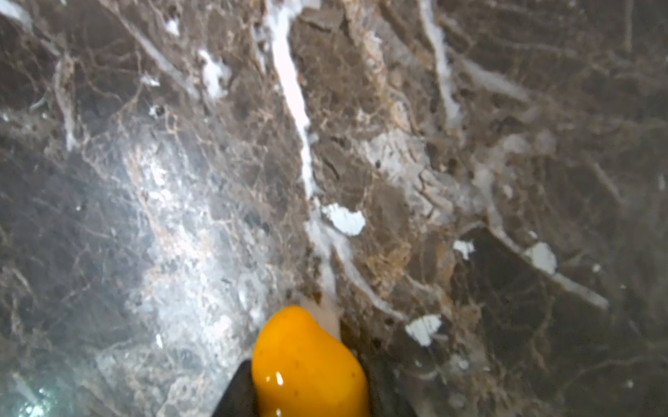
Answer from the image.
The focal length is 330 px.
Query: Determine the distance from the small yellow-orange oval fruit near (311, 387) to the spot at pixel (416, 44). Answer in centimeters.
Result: 8.9 centimeters
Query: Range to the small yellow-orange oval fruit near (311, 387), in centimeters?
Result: 8.2 centimeters
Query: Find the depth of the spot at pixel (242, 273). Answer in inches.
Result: 3.8 inches
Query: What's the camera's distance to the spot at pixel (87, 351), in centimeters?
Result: 10.0 centimeters
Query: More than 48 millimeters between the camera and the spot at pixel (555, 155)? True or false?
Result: true
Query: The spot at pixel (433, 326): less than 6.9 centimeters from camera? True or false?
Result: false
